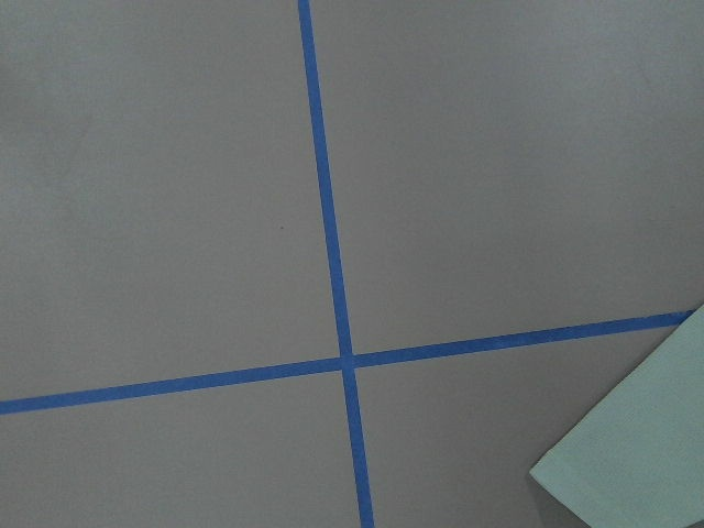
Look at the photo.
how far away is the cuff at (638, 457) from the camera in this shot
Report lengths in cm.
That's 37.8 centimetres.
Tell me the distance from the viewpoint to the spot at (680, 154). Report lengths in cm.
The camera is 41.6 centimetres from the spot at (680, 154).
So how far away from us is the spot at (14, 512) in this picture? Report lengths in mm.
That's 384 millimetres.
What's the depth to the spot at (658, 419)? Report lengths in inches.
It's 15.1 inches away.
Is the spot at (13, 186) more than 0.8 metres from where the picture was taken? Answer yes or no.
No.
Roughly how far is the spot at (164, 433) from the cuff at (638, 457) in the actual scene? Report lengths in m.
0.356 metres
